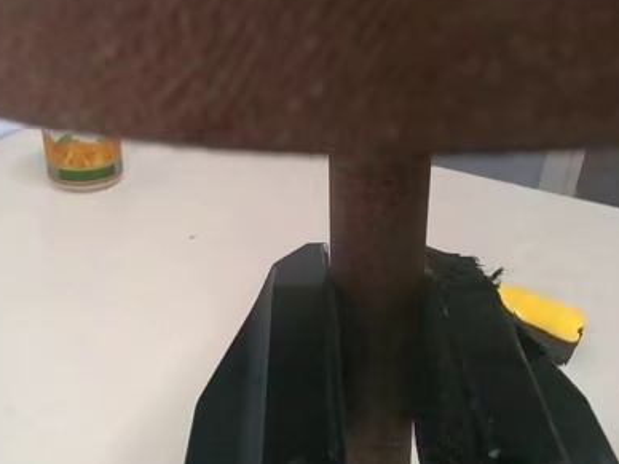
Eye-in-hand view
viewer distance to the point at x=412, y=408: 9cm
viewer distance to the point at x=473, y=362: 7cm
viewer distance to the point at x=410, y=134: 5cm
